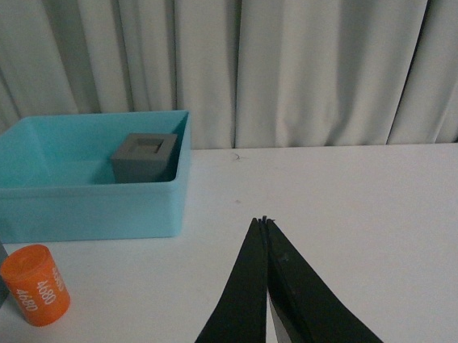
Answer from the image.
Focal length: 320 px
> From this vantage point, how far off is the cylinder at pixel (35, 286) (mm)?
327
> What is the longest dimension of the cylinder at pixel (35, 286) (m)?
0.092
